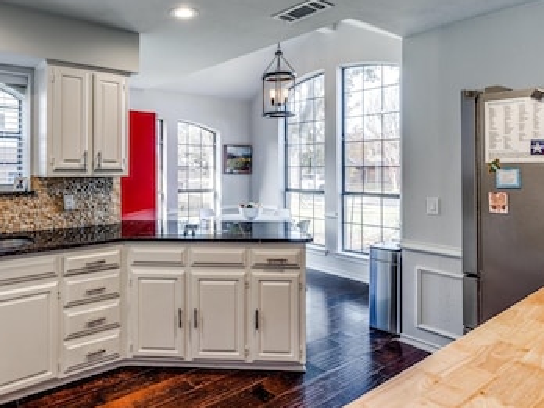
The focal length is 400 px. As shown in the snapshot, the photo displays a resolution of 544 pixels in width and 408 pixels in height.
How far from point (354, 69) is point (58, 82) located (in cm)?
427

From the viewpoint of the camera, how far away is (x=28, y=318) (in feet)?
7.10

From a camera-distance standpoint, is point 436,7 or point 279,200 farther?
point 279,200

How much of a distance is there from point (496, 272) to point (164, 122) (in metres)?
5.04

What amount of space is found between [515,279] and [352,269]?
358 cm

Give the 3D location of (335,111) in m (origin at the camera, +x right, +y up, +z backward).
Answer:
(0.81, 1.32, -5.84)

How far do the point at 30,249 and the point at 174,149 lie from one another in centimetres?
434

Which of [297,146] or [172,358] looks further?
[297,146]

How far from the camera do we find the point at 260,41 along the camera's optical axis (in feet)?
10.9

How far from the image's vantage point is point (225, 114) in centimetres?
700

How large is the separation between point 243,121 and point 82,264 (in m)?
5.29

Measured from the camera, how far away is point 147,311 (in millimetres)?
2681

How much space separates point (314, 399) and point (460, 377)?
1731 millimetres

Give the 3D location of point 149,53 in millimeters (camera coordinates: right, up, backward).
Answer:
(-1188, 1447, -3579)

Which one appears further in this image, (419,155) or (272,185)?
(272,185)

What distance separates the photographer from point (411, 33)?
11.0 ft

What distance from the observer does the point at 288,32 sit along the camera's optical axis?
3141mm

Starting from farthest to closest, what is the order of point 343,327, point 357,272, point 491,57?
point 357,272, point 343,327, point 491,57

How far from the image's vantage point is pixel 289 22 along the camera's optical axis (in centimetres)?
293

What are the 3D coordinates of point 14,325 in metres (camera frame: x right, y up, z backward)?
(-1.47, -0.70, -2.11)

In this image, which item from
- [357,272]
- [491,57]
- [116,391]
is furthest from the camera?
[357,272]

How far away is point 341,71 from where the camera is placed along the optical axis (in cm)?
578

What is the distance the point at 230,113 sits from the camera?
7.07m
